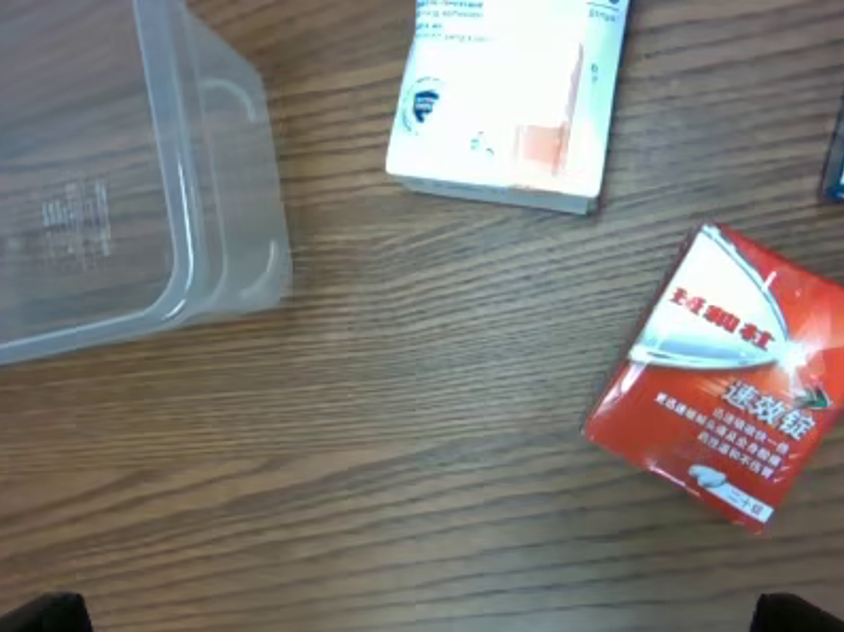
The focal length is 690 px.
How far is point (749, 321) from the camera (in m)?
0.234
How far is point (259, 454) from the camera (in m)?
0.321
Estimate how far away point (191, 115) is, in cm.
22.3
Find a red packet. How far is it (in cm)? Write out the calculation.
Pixel: (762, 340)
Opposite edges: (679, 485), (801, 269)
Size in pixels = sqrt((801 - 679)**2 + (485 - 269)**2) = 248 px
Actual size ~ 8.4 cm
Distance = focal length * actual size / size in pixels = 690 * 8.4 / 248 = 23.4 cm
